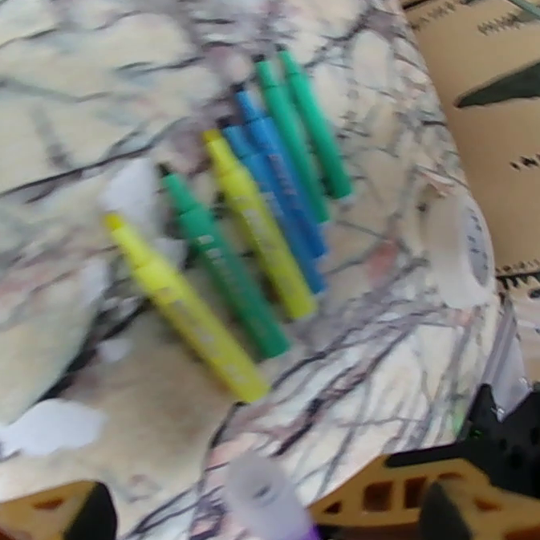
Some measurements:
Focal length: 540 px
Input: If the tape roll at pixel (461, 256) is pushed straight away from the pen cap at pixel (261, 498), which way does the tape roll slide in the image, right or left?
Options: right | left
Output: right
Input: Would light from a torch held at the pen cap at pixel (261, 498) have to travel left or right across the picture to reach the tape roll?
Options: left | right
Output: right
Input: A gripper starting at the camera moves straight at a fixed speed. Which of the pen cap at pixel (261, 498) or the tape roll takes less time to reach?
Options: the pen cap | the tape roll
Output: the pen cap
Input: Imagine walking toward the camera from a point far beyond both objects along its line of sight. Which would you reach second, the tape roll or the pen cap at pixel (261, 498)?
Options: the pen cap | the tape roll
Output: the pen cap
